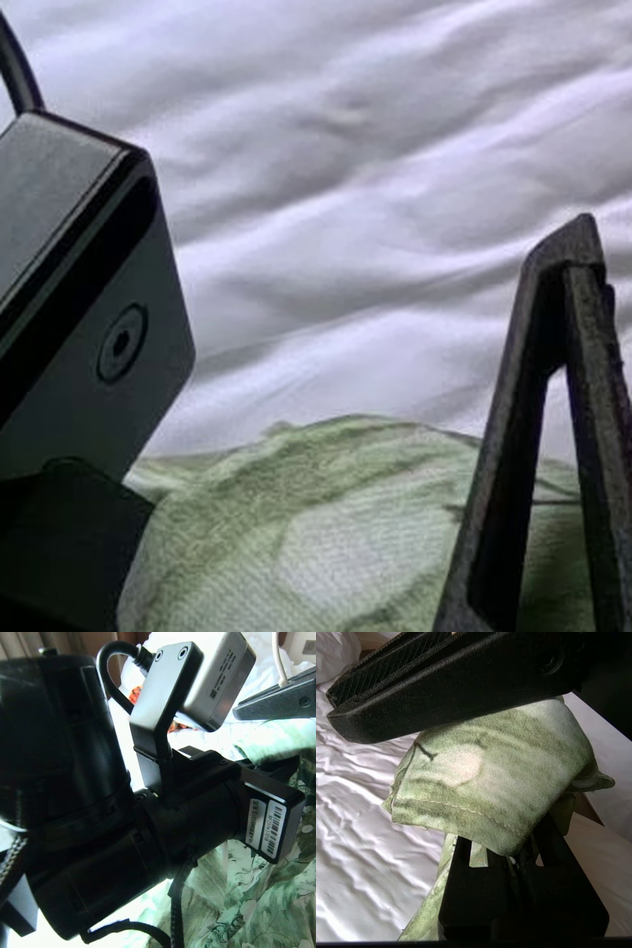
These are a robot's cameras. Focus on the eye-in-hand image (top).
dist the surface at (344, 274) to the surface at (477, 353) = 0.07 m
dist the surface at (189, 126) to the surface at (306, 367) = 0.13 m
dist the surface at (306, 283) to the surface at (486, 64) = 0.14 m
the surface at (306, 283) depth = 0.56 m
the surface at (486, 64) camera range = 0.58 m
sensor-to-surface at (306, 367) distance = 0.54 m
the surface at (189, 126) z distance from camera = 0.60 m
